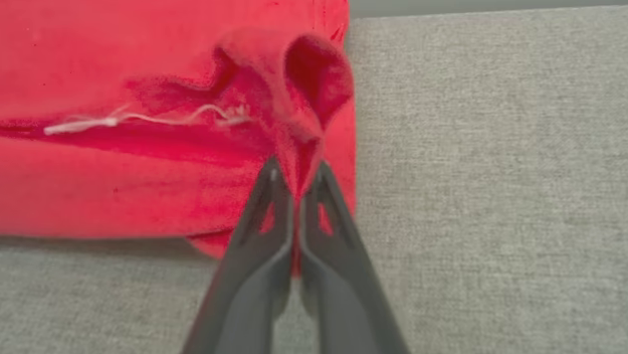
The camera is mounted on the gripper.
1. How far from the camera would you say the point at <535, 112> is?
About 17.2 cm
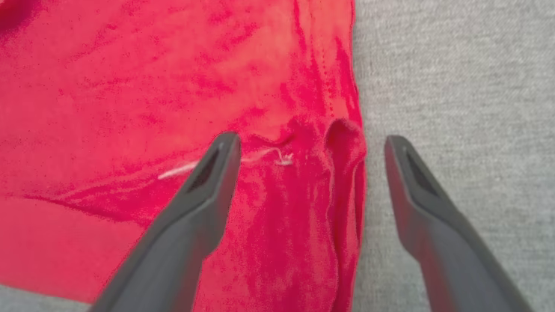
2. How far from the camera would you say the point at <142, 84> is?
About 17.5 cm
